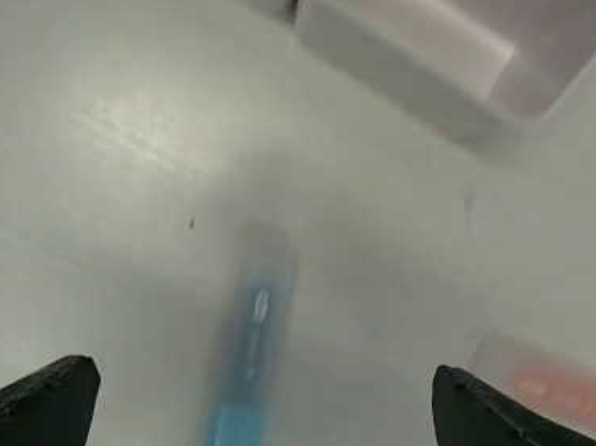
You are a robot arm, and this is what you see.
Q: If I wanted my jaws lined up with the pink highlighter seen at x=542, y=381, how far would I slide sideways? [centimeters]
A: 12.7 centimeters right.
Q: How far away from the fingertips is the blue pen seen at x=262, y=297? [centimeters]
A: 12.7 centimeters.
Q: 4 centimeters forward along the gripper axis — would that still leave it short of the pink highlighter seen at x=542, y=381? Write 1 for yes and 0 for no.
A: 1
